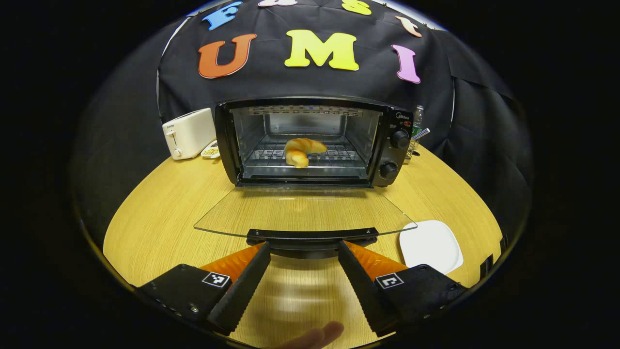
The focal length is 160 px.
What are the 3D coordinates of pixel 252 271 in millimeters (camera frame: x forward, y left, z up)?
(91, 41, -79)

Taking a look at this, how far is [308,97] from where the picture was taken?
0.198 meters

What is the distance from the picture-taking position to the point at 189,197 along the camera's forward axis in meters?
0.266

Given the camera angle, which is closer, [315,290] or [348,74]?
[315,290]

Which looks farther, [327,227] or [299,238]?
[327,227]

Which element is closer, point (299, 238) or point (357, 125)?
point (299, 238)

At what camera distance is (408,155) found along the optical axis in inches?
15.56

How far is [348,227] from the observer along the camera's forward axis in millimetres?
228

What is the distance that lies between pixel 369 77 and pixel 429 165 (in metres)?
0.517

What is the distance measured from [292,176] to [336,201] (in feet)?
0.319

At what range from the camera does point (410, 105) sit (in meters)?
0.594

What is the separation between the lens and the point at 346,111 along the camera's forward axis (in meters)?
0.229

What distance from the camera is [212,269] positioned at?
77 millimetres

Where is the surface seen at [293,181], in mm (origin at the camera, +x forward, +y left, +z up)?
(287, 28, -8)

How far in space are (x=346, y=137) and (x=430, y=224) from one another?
1.093 feet

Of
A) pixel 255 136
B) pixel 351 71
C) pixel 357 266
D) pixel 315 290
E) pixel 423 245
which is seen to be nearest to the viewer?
pixel 357 266

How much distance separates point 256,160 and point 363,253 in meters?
0.271

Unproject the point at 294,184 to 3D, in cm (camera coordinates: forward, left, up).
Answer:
(28.8, 2.6, -1.5)

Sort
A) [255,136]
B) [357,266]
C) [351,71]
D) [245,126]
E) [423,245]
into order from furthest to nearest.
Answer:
1. [351,71]
2. [255,136]
3. [245,126]
4. [423,245]
5. [357,266]

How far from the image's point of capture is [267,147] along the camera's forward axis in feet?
1.189

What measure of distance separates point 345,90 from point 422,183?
0.542m

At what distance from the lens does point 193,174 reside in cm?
33.9

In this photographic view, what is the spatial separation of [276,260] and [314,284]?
0.063 meters
